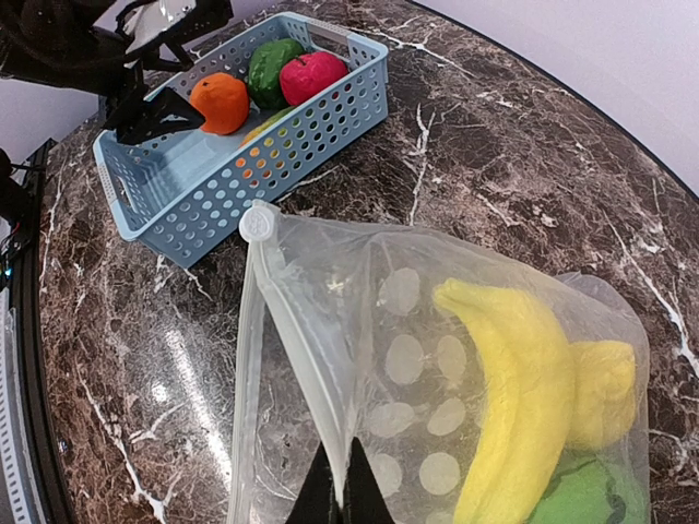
(1) What's the distance to the surface at (131, 409) from the camera position?
Solution: approx. 29.1 cm
(2) I'd like to know the distance between the surface at (583, 239) and the surface at (620, 168).
Solution: approx. 10.8 cm
(3) Quick one: depth of the surface at (620, 168)?
Solution: approx. 29.8 cm
(4) Tell me which of the surface at (531, 132) and the surface at (480, 265) is more distant from the lens.
Solution: the surface at (531, 132)
(5) Where along the depth axis is the surface at (628, 477), counting from the camera?
Solution: approx. 18.2 cm
